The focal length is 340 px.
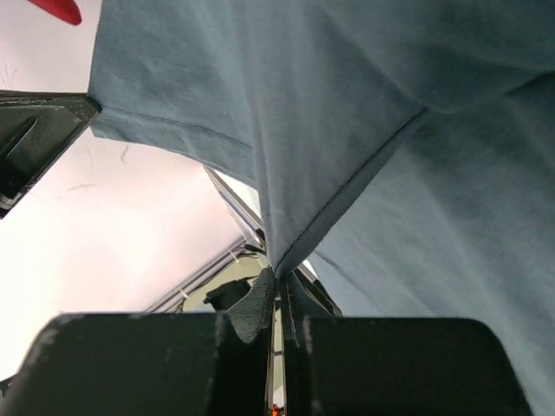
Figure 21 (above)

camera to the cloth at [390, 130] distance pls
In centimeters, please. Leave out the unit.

12.4

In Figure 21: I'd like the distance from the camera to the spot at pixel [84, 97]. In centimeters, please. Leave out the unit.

21.2

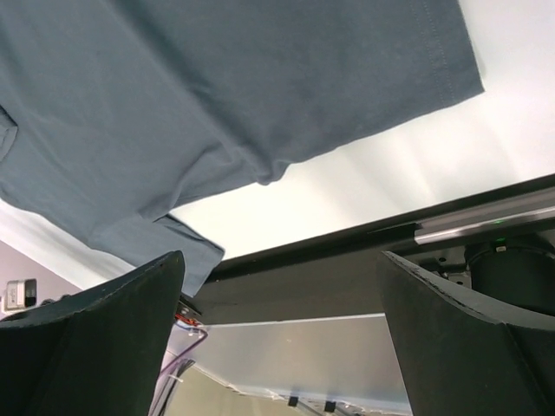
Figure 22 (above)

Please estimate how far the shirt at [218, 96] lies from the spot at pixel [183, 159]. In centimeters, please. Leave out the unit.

9.0

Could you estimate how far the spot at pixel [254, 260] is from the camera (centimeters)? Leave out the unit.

44.7

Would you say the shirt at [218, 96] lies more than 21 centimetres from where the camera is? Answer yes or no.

yes

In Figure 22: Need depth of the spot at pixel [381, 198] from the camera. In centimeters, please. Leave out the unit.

30.1

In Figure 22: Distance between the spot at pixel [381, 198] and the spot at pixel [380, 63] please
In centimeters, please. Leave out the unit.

12.4

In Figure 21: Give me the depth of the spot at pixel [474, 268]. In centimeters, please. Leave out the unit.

14.3

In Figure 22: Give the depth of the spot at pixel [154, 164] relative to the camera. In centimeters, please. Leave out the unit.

36.4

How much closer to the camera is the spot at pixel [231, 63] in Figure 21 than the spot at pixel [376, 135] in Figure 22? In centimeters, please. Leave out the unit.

8.9

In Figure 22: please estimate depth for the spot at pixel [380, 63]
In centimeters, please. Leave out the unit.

21.3

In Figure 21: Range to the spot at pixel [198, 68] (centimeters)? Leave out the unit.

18.8

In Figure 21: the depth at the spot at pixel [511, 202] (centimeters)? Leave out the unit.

10.9

